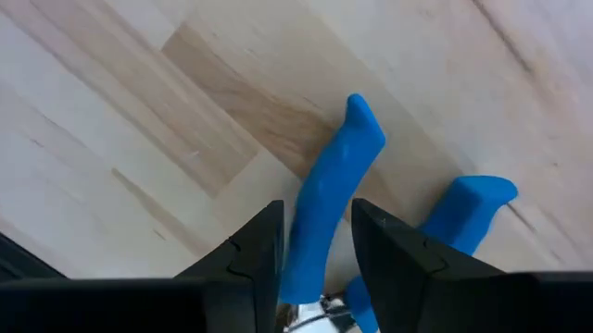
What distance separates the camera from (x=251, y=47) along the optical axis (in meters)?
0.10

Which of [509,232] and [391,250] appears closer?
[391,250]

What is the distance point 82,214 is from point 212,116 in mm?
64

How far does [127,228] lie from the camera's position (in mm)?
115

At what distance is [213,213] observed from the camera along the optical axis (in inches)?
4.47

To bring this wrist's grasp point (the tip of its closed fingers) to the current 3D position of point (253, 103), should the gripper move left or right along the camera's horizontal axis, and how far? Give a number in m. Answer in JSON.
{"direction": "left", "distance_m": 0.024}

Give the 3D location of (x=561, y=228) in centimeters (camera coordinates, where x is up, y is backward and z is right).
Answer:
(-2.4, -11.5, 10.3)

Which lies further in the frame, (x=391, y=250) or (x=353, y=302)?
(x=353, y=302)

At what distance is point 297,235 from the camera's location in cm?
10.2

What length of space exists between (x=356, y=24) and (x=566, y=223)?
109 millimetres

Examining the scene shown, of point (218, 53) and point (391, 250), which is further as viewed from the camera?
point (218, 53)

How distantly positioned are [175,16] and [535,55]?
11.7 centimetres

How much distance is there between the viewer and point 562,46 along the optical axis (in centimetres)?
9.7

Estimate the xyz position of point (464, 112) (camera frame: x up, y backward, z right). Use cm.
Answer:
(1.8, -10.3, 5.8)

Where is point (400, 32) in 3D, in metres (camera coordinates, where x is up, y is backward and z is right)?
(0.043, -0.096, 0.034)

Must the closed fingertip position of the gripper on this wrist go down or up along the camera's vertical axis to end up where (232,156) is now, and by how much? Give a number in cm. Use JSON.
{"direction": "up", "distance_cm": 2.2}

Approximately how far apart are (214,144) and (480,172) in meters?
0.10

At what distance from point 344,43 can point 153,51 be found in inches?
2.44

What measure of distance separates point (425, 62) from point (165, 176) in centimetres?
9.8

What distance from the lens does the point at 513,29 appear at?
96mm

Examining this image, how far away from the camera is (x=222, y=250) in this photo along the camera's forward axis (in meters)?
0.07

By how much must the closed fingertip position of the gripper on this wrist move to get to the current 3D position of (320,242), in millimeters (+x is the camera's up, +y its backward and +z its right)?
(-7, 8, -2)

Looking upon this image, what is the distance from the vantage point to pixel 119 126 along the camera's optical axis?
10.5 cm

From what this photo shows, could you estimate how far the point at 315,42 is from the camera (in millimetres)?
97

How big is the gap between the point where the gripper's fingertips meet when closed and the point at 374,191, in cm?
2.1
